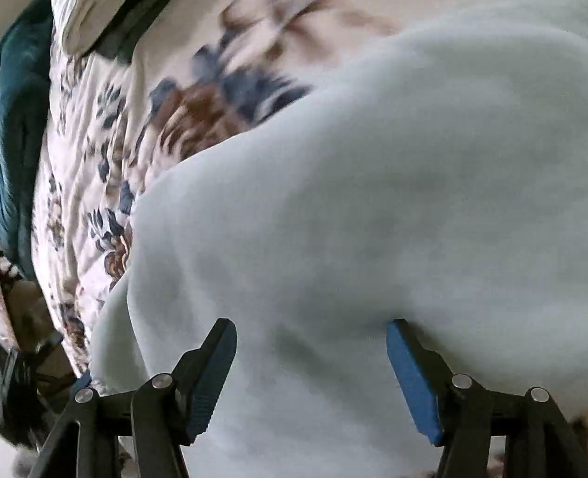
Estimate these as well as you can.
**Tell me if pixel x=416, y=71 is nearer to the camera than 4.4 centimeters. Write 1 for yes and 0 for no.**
0

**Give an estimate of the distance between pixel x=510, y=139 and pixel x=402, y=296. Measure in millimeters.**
The real-world distance between pixel x=510, y=139 and pixel x=402, y=296 is approximately 88 millimeters.

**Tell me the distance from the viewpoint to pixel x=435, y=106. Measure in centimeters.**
From the viewpoint of this photo, pixel x=435, y=106 is 10.4 centimeters away.

